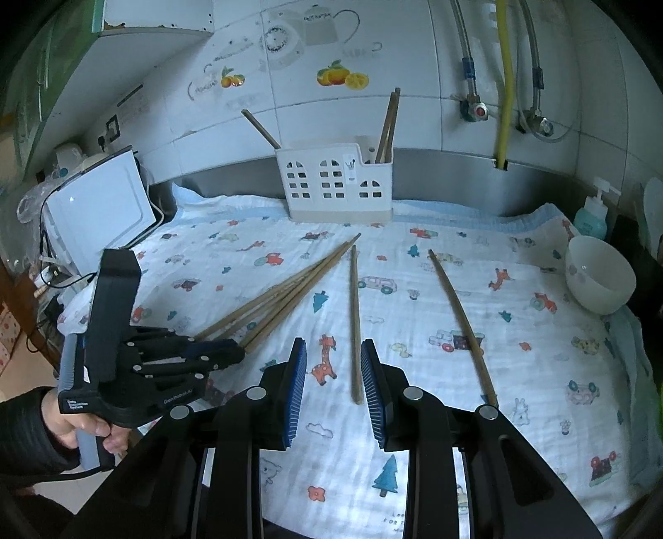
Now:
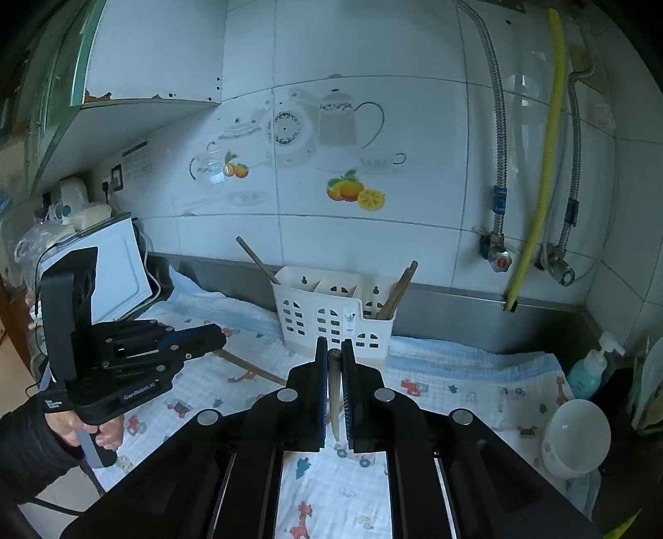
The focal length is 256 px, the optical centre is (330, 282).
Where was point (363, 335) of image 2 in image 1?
[365, 183]
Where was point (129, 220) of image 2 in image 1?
[130, 152]
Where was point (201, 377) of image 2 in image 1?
[208, 257]
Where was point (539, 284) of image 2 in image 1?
[526, 150]
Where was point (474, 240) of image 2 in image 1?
[454, 106]
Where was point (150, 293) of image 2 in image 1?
[154, 220]
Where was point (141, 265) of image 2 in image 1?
[144, 193]
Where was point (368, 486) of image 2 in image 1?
[395, 312]
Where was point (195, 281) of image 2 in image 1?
[198, 192]
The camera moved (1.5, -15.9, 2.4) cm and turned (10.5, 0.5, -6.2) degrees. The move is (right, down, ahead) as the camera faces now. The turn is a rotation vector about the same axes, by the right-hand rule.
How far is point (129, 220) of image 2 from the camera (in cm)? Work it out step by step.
Match in image 1: (130, 152)
Lens distortion: too large to triangulate
Depth ≈ 50.5 cm
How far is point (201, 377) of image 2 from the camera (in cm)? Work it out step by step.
Match in image 1: (208, 257)
Lens distortion: too large to triangulate
Depth ≈ 38.5 cm
